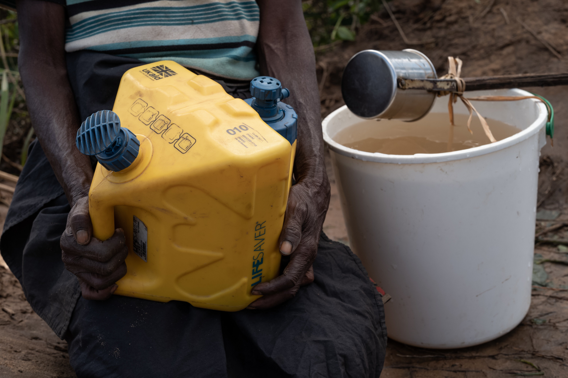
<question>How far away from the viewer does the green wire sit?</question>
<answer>39.0 inches.</answer>
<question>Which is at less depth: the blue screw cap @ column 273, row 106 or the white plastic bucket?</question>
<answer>The blue screw cap.</answer>
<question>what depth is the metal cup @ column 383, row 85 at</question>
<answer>37.5 inches.</answer>
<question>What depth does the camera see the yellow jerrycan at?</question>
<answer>27.4 inches.</answer>
